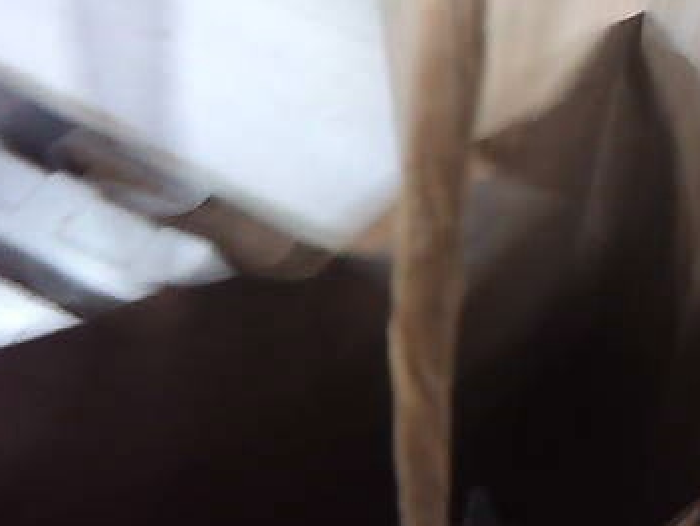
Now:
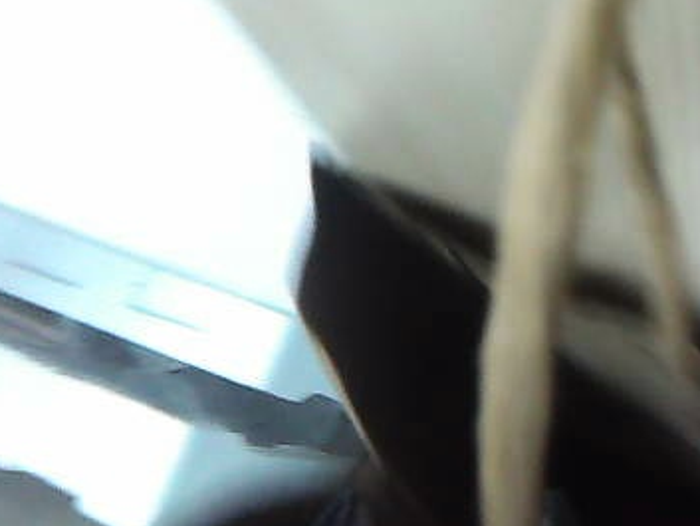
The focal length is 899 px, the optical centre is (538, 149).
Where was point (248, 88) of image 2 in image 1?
[270, 62]
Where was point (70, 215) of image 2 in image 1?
[127, 116]
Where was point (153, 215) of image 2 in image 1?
[189, 127]
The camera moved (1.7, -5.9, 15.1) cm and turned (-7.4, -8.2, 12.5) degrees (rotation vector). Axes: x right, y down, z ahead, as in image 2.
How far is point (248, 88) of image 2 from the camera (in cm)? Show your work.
Same point in image 1: (270, 62)
Lens distortion: small
With the camera's turn undone = (270, 62) rotated by (7.4, 8.2, -12.5) degrees = (377, -6)
Disparity in x = 377 - 248 = 129 px
Pixels from centre = 377 - 538 = -161 px
Depth = (focal length * move right - pixels from centre * move ahead) / disparity = (899 * 1.7 - (-161) * 15.1) / 129 = (1528.3 - (-2431.1)) / 129 = 3959.4 / 129 = 30.7 cm
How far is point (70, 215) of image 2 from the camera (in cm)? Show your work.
Same point in image 1: (127, 116)
Lens distortion: small
With the camera's turn undone = (127, 116) rotated by (7.4, 8.2, -12.5) degrees = (261, 77)
Disparity in x = 261 - 70 = 191 px
Pixels from centre = 261 - 538 = -277 px
Depth = (focal length * move right - pixels from centre * move ahead) / disparity = (899 * 1.7 - (-277) * 15.1) / 191 = (1528.3 - (-4182.7)) / 191 = 5711 / 191 = 29.9 cm
